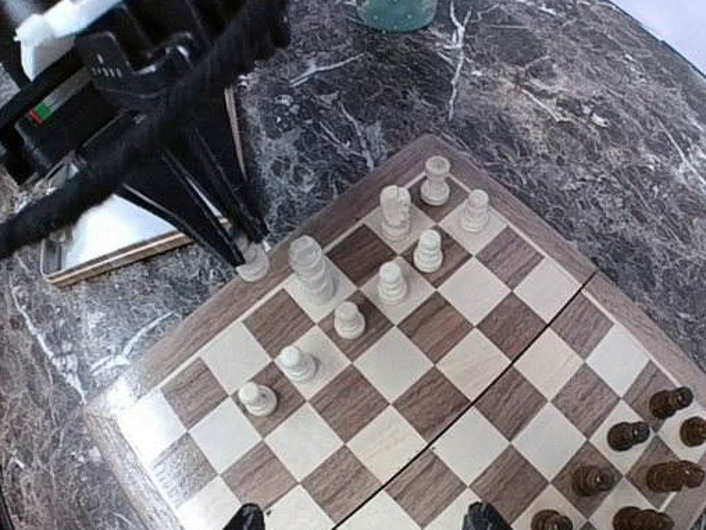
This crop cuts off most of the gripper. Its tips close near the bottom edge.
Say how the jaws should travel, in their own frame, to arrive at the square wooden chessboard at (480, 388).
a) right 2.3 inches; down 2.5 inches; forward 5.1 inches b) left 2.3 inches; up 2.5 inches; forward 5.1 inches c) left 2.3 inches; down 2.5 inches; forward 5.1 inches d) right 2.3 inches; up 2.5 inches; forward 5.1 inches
a
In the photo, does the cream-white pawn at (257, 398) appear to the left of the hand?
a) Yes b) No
a
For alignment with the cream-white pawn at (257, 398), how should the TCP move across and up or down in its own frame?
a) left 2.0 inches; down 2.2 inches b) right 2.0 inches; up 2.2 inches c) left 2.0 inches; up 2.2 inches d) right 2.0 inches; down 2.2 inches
a
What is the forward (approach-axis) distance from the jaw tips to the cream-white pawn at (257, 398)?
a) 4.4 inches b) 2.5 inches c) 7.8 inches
a
